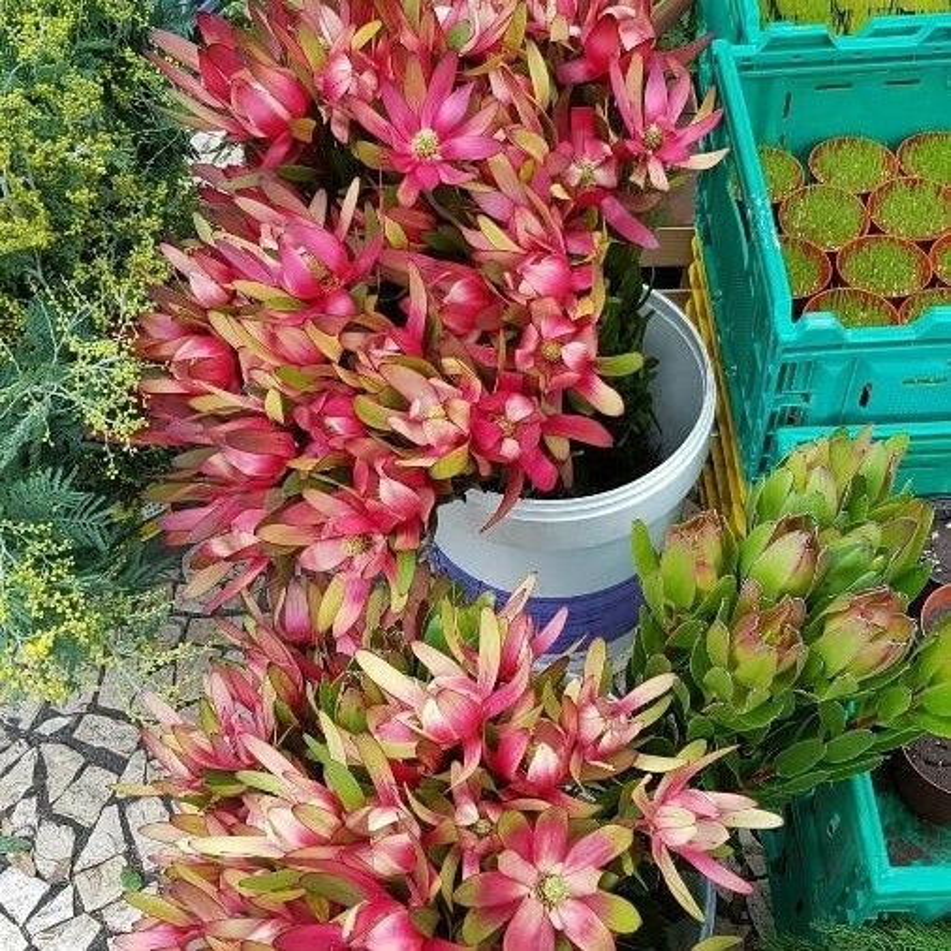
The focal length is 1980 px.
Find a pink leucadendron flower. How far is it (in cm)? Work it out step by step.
Location: (429, 128)
Edge pixels: (406, 68), (453, 183)
Apparent size = √((453 - 406)² + (183 - 68)²) = 124 px
True size ≈ 10.2 cm
Distance from the camera = focal length · true size / apparent size = 1980 · 10.2 / 124 = 162.9 cm
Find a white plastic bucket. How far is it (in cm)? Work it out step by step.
Location: (596, 519)
Edge pixels: (502, 594), (709, 361)
Apparent size = √((709 - 502)² + (594 - 361)²) = 312 px
True size ≈ 30.8 cm
Distance from the camera = focal length · true size / apparent size = 1980 · 30.8 / 312 = 195.5 cm
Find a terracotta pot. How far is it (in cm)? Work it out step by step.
Location: (854, 296)
Edge pixels: (812, 299), (897, 312)
Apparent size = √((897 - 812)² + (312 - 299)²) = 86 px
True size ≈ 8.8 cm
Distance from the camera = focal length · true size / apparent size = 1980 · 8.8 / 86 = 202.6 cm
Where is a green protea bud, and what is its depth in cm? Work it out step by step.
Location: (859, 636)
Edge pixels: (807, 666), (903, 611)
Apparent size = √((903 - 807)² + (666 - 611)²) = 111 px
True size ≈ 8.1 cm
Distance from the camera = focal length · true size / apparent size = 1980 · 8.1 / 111 = 144.5 cm
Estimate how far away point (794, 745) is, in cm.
153.7
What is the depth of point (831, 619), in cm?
145.6
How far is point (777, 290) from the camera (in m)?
1.847
